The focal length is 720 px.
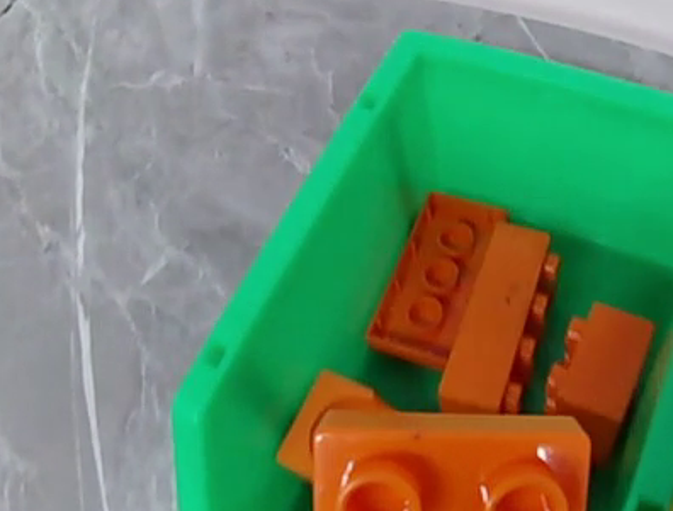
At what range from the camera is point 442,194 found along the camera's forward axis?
10.44 inches

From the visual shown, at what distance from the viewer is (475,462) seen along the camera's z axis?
7.3 centimetres

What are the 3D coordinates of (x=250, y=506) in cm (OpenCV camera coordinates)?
(-2.7, 7.4, 20.3)

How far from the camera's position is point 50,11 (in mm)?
449

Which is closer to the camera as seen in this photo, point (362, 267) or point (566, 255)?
point (362, 267)

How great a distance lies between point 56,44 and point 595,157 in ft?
1.15

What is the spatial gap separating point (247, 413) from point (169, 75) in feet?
0.78

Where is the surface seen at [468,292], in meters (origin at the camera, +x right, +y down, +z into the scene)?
(0.045, 0.013, 0.244)

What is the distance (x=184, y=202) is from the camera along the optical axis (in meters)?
0.32

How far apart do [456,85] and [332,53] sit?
0.14 meters

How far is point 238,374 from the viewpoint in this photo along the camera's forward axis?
0.18m

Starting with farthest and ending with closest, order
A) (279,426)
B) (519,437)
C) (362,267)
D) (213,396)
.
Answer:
(362,267) → (279,426) → (213,396) → (519,437)

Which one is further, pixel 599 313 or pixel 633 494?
pixel 599 313

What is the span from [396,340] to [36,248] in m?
0.19

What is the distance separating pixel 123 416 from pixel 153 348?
0.099ft

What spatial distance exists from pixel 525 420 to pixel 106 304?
25.1cm

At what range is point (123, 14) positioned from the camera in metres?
0.42

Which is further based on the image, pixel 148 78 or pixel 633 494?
pixel 148 78

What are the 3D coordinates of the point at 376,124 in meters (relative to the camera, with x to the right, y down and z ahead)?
(0.011, -0.039, 0.211)

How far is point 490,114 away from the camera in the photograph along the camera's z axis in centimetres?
22.7

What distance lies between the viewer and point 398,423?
77mm

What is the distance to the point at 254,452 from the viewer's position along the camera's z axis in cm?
19.8

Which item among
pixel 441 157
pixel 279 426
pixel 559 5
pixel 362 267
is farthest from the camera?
pixel 559 5
